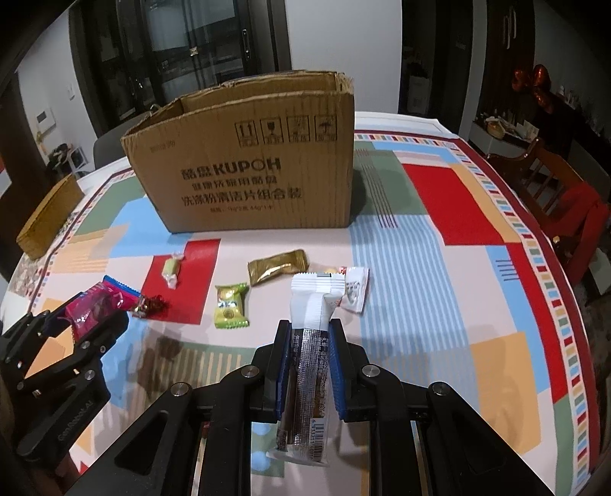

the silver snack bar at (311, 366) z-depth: 98 millimetres
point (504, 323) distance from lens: 169 millimetres
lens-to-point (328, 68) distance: 930 millimetres
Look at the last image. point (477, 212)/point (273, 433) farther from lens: Point (477, 212)
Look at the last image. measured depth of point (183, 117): 150 millimetres
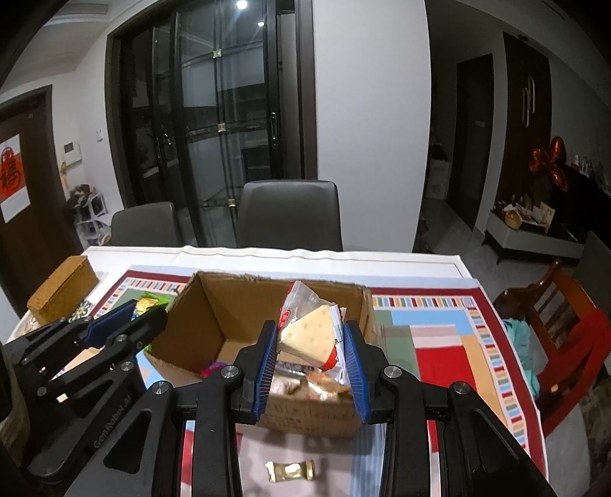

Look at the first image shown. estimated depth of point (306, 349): 103 millimetres
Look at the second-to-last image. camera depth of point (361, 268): 211 millimetres
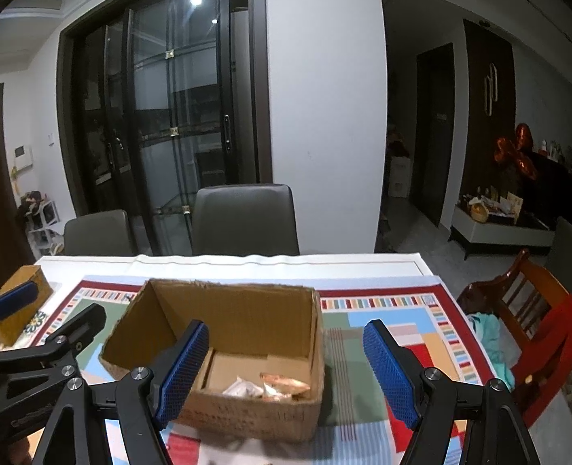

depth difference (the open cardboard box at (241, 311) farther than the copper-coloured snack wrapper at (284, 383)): 43 millimetres
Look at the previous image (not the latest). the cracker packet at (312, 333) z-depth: 115 millimetres
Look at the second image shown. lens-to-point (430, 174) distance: 2915 millimetres
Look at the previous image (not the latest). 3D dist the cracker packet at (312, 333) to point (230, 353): 299 millimetres
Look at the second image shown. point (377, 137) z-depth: 1093 millimetres
